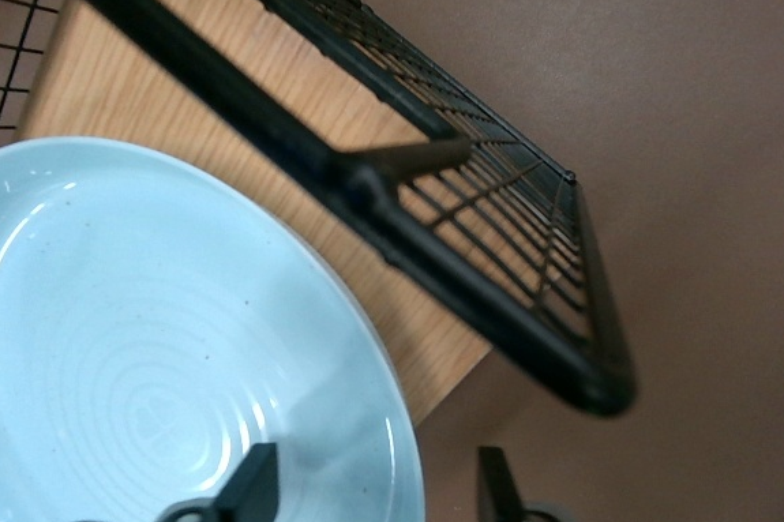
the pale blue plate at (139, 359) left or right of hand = left
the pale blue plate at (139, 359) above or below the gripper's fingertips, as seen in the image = above
